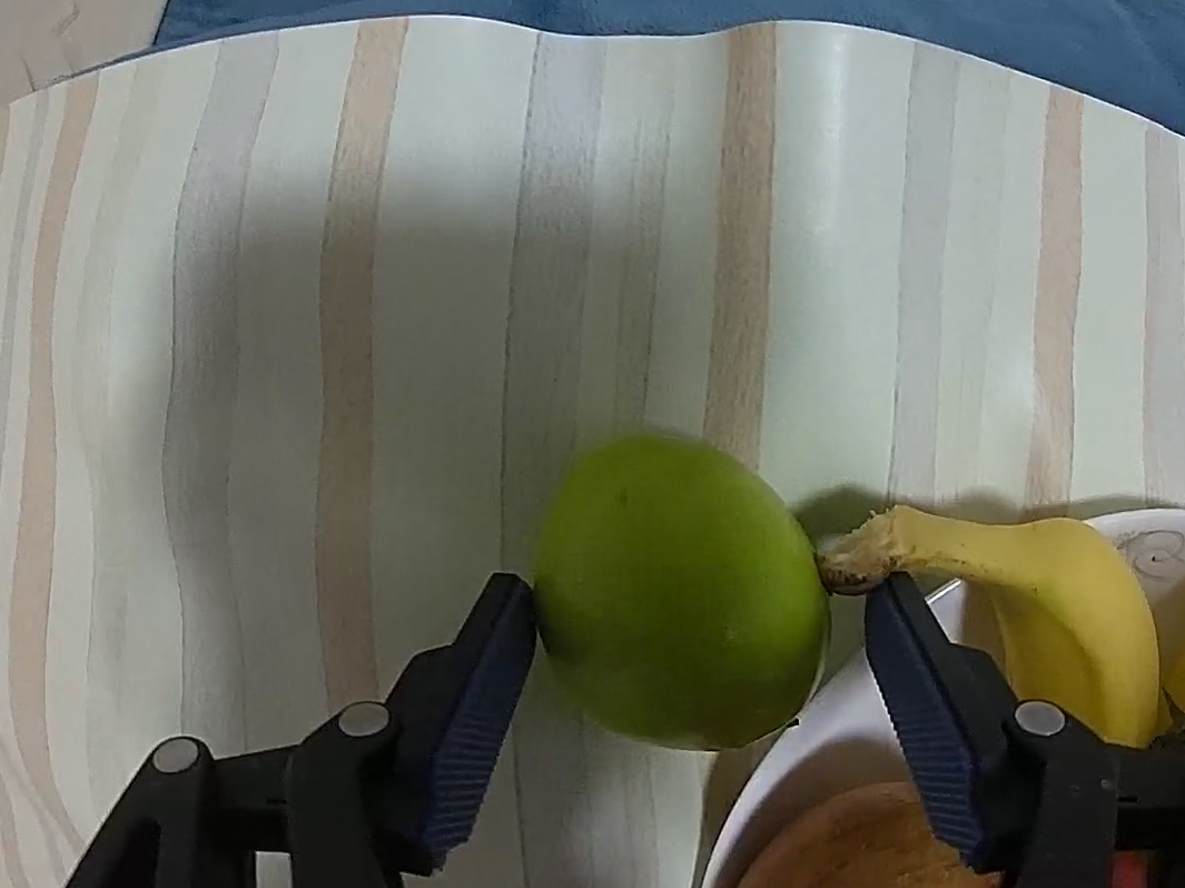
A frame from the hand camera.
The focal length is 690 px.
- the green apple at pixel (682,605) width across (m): 0.051
